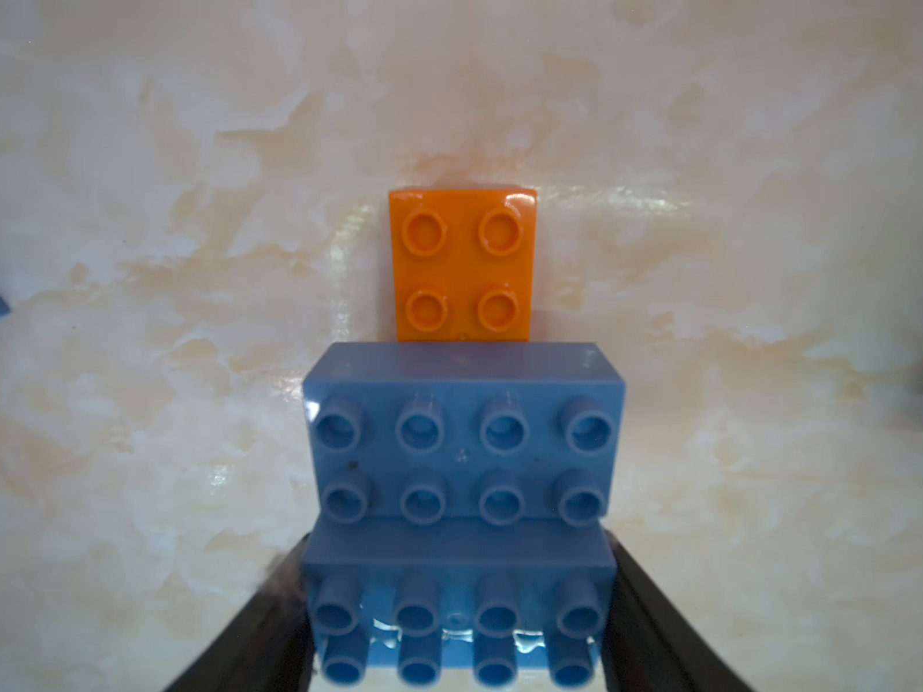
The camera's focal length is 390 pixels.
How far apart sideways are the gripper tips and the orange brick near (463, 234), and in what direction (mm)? 3 mm to the right
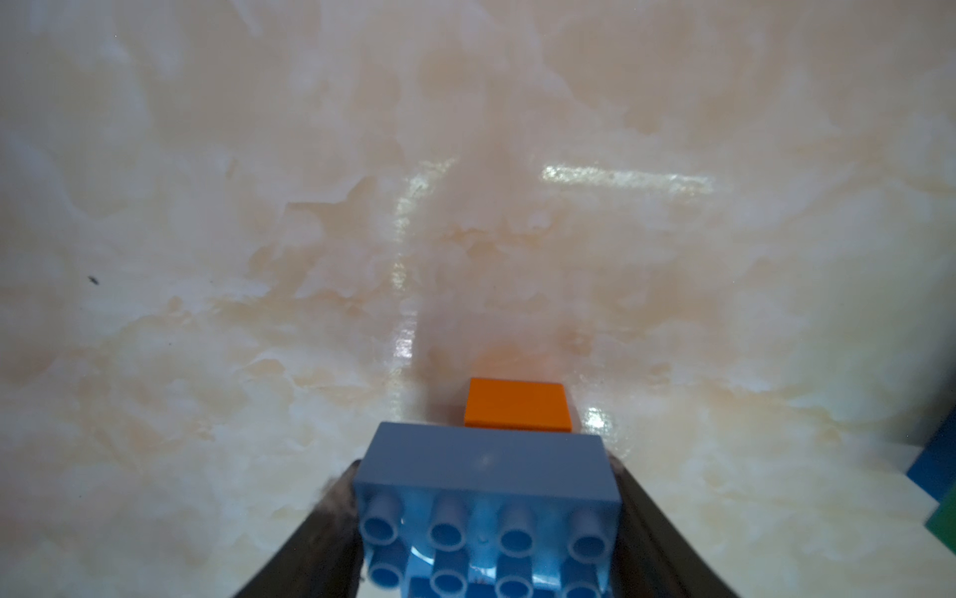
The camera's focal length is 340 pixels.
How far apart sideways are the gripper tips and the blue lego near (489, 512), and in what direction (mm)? 3 mm to the right
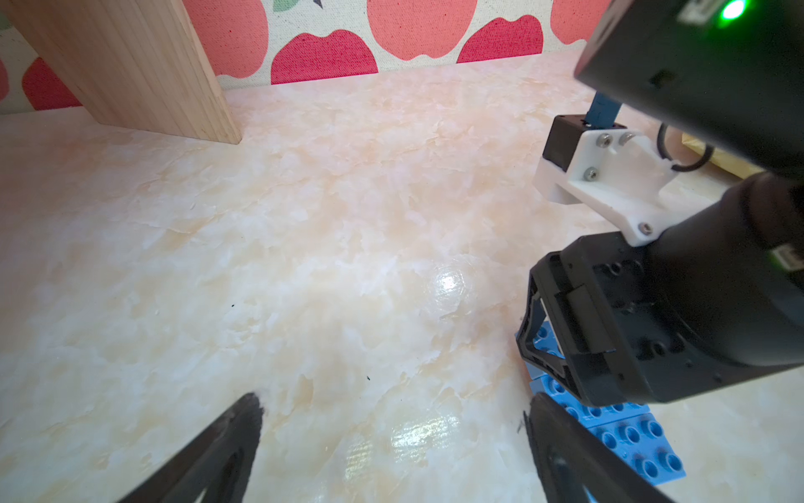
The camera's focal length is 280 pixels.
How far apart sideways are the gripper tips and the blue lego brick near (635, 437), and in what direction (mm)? 139 mm to the right
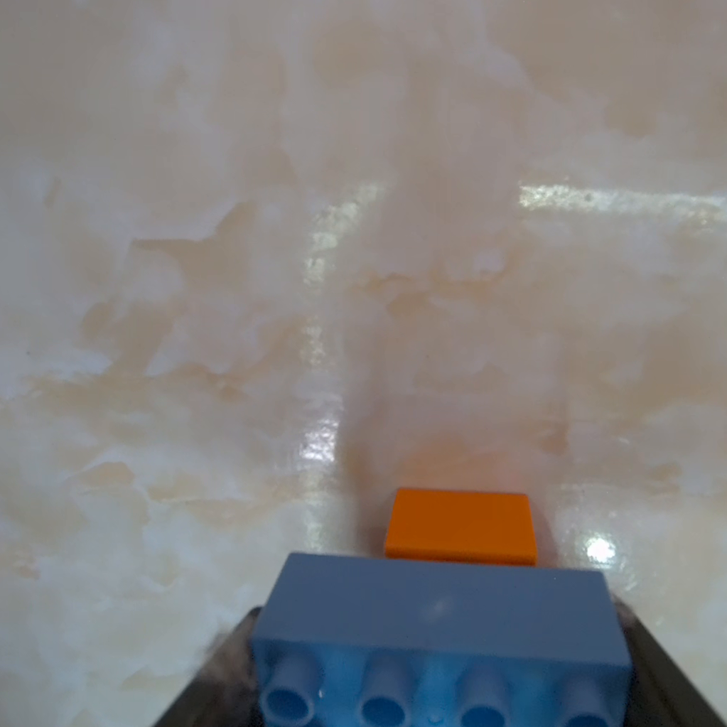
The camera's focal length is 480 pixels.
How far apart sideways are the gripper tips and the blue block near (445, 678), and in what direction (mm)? 3 mm to the right
